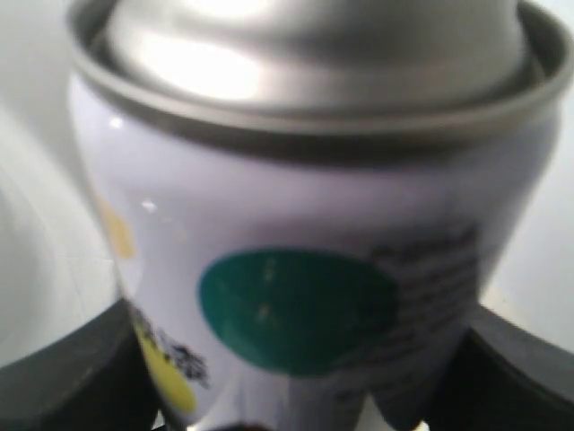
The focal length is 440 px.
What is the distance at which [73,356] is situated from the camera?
2.86 inches

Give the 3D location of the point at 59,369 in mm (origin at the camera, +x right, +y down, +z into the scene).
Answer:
(-35, 27, 70)

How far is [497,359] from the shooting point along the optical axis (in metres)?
0.072

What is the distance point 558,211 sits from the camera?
18.1cm

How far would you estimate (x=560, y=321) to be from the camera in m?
0.187

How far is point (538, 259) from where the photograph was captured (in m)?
0.191

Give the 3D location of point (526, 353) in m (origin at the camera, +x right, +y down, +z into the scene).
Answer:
(0.039, 0.026, 0.073)

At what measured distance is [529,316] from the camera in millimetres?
199

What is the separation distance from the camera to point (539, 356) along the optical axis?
0.239 ft

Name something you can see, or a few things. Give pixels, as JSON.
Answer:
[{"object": "can", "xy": [296, 297]}]

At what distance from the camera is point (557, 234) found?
0.183 m
